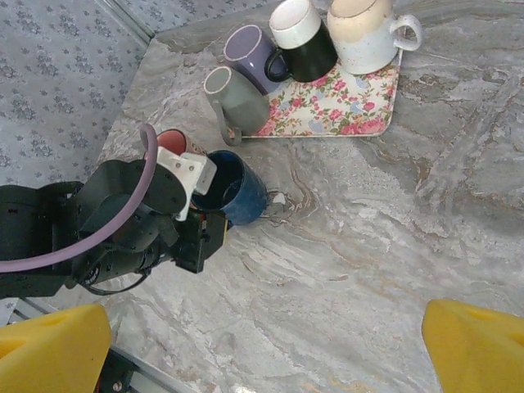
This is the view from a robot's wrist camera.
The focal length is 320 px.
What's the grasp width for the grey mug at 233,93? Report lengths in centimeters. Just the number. 7.8
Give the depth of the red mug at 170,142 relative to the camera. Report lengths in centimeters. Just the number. 49.1
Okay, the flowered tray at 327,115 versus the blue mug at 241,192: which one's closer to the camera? blue mug
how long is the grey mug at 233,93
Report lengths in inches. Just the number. 4.7
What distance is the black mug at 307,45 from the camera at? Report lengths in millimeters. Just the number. 478
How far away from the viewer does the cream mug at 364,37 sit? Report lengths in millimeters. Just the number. 428
